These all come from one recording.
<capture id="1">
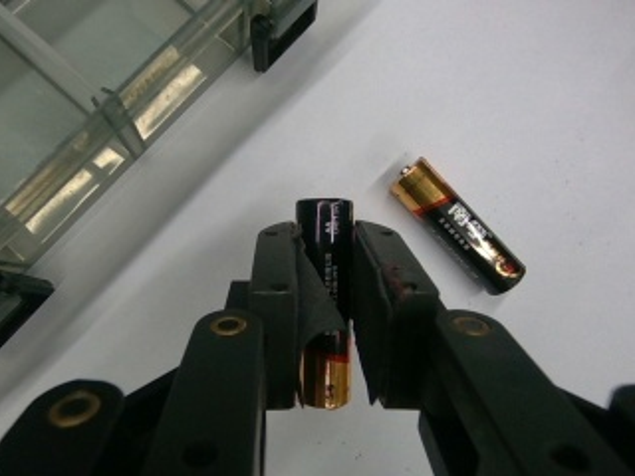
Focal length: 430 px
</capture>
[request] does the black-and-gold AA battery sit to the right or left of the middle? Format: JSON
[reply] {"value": "right"}
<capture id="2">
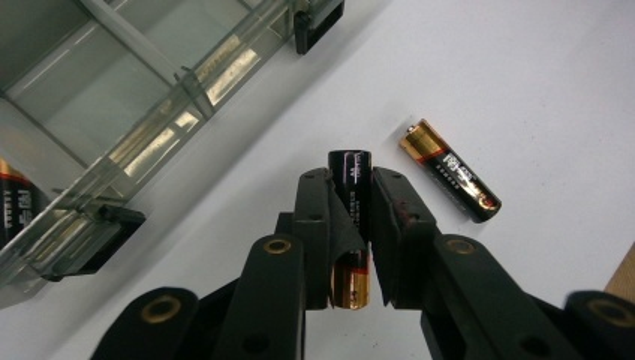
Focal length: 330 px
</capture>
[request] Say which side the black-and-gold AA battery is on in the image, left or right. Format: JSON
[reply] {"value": "right"}
